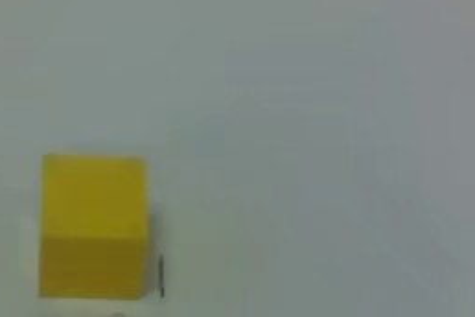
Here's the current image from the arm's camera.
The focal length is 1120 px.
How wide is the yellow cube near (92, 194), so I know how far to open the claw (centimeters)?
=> 3.9
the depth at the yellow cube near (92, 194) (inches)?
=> 16.8
